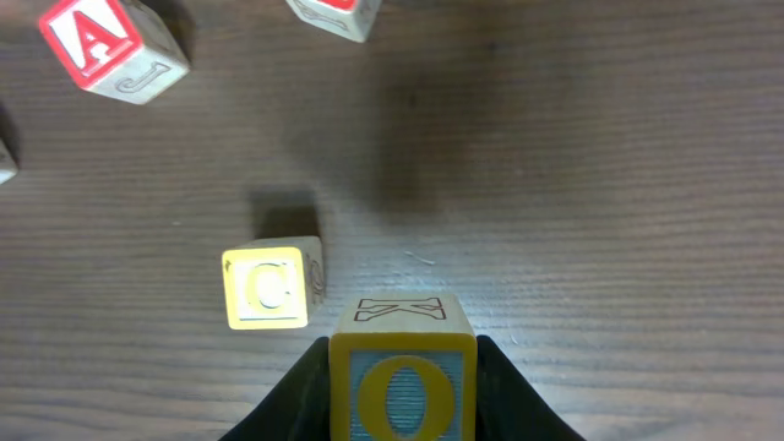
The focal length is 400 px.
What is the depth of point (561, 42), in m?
0.160
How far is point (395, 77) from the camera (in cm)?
16.5
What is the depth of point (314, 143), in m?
0.169
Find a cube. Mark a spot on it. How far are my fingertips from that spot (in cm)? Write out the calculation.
Where the fingertips would meet: at (391, 361), depth: about 9.5 cm
Cube: at (404, 341), depth: about 7.6 cm
Forward = object depth - fingertip depth = 7.6 - 9.5 = -1.9 cm
Right of the fingertips: about 0.3 cm
Down from the fingertips: about -1.1 cm
Straight-line distance = sqrt(forward^2 + right^2 + down^2) = sqrt((-1.9)^2 + 0.3^2 + (-1.1)^2) = 2.2 cm
